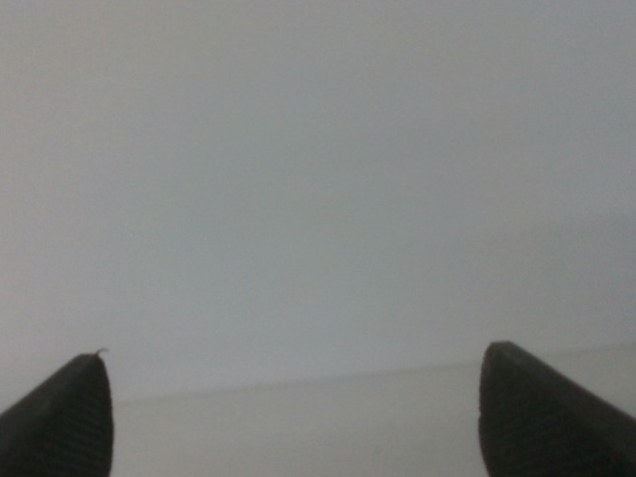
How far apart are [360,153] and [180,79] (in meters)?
0.184

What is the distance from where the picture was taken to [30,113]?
54.8 centimetres

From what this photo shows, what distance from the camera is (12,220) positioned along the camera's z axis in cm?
58.9

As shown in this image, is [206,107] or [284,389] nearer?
[206,107]

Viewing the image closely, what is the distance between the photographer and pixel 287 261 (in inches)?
24.92

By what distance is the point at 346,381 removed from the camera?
0.684m

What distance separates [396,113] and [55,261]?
1.226 ft

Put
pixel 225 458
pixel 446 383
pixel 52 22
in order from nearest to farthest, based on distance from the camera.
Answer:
pixel 52 22 < pixel 225 458 < pixel 446 383

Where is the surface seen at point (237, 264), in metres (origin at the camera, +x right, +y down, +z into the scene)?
(-0.084, 0.027, 0.629)

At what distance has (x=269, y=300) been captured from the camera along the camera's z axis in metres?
0.650

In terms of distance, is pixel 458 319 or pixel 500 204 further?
pixel 458 319

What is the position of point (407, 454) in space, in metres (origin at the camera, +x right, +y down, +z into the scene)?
(0.084, 0.204, 0.578)

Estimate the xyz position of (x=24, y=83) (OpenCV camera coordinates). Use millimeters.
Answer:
(-265, -140, 537)

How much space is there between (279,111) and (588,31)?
11.29 inches

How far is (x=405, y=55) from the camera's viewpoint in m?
0.556

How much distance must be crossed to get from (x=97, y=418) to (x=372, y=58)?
0.496 m

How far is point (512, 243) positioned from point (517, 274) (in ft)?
0.124

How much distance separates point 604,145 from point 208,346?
45.6 centimetres

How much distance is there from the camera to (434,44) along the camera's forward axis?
1.820 ft

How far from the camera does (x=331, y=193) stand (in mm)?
606

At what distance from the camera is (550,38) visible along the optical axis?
1.846 feet

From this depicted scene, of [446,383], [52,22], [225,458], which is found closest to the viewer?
[52,22]

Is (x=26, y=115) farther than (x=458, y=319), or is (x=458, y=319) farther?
(x=458, y=319)
